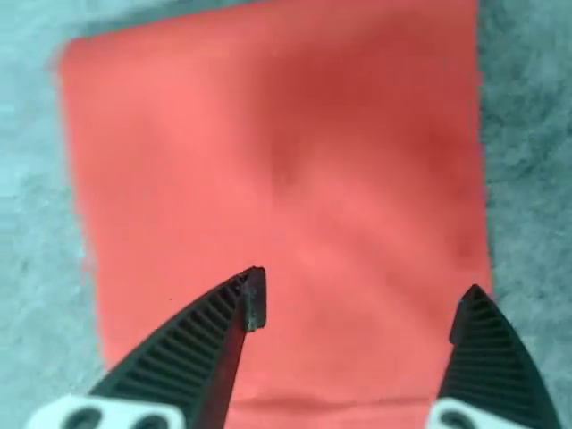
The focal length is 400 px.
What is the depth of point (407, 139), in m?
0.15
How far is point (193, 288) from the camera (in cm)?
17.6
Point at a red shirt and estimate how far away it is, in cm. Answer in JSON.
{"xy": [286, 161], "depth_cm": 15.6}
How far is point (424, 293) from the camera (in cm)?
15.8
